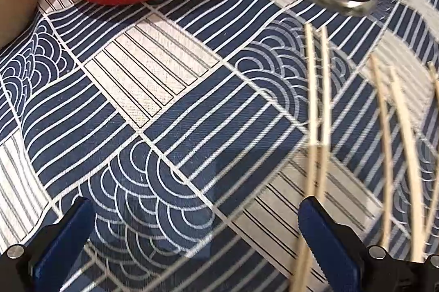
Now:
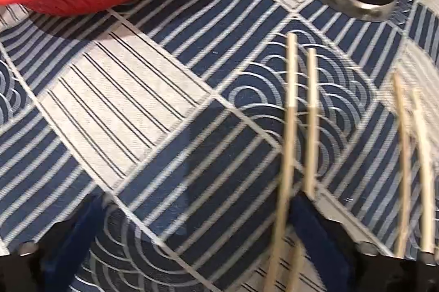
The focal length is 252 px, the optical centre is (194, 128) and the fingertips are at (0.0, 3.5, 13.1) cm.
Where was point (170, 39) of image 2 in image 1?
[190, 25]
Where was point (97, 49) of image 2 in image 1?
[134, 29]
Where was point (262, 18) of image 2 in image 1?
[261, 12]
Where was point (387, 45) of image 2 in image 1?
[367, 34]
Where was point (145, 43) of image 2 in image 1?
[172, 27]
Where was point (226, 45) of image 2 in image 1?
[233, 29]
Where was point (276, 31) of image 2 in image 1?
[271, 20]
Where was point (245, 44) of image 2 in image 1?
[247, 29]
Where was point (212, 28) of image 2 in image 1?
[222, 18]
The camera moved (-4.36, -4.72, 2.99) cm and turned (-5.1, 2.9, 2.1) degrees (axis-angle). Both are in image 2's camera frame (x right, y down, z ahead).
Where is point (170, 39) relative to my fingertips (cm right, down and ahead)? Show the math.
Match in image 1: (190, 25)
Lens distortion: too large to triangulate
Depth by eye ≈ 13.7 cm
Right of the camera ≈ -1.4 cm
Down from the camera ≈ -5.1 cm
From the fingertips = (right, down, depth) - fingertips = (-1.4, -5.1, 13.7) - (0.0, 3.5, 13.1) = (-1.4, -8.6, 0.6) cm
If I closed now, would that point be between the fingertips? no
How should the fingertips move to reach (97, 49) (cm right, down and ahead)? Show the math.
Match in image 1: (134, 29)
Lens distortion: too large to triangulate
Depth by eye ≈ 13.6 cm
Right of the camera ≈ -5.8 cm
Down from the camera ≈ -4.7 cm
From the fingertips = (right, down, depth) - fingertips = (-5.8, -4.7, 13.6) - (0.0, 3.5, 13.1) = (-5.8, -8.2, 0.5) cm
If I closed now, would that point be between the fingertips? no
